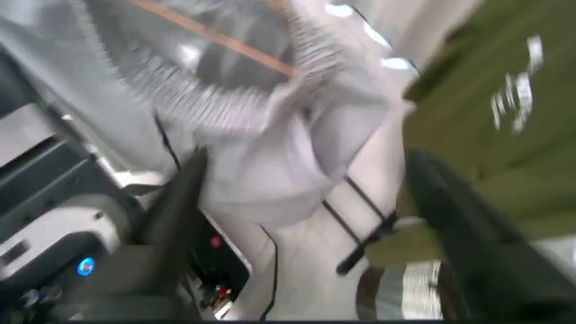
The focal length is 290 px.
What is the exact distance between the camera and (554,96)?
15.28 inches

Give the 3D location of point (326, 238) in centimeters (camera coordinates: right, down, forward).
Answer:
(15.4, 29.7, 111.0)

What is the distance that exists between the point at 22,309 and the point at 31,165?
147 millimetres

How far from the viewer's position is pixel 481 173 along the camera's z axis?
1.500ft

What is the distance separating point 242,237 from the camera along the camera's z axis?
0.818 metres

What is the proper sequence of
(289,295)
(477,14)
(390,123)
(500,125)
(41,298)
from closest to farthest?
(41,298)
(500,125)
(477,14)
(289,295)
(390,123)

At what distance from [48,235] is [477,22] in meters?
0.747

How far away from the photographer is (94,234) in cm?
29.7

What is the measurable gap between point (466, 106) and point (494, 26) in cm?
15.0

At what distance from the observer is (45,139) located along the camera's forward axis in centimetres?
30.8

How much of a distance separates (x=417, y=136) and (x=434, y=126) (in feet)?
0.202

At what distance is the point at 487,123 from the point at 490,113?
0.017 meters

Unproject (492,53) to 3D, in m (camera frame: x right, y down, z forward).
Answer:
(0.364, -0.190, 0.502)

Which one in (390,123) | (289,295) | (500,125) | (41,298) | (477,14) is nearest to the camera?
(41,298)

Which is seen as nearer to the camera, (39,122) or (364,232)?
(39,122)

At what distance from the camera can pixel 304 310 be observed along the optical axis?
1013 mm

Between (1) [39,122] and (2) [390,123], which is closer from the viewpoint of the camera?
(1) [39,122]

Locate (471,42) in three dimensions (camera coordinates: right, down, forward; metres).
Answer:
(0.367, -0.236, 0.566)

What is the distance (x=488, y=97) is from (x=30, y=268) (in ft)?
2.199

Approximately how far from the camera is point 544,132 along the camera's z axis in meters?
0.390

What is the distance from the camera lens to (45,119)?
1.040 ft

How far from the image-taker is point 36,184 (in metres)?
0.316

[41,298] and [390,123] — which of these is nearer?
[41,298]
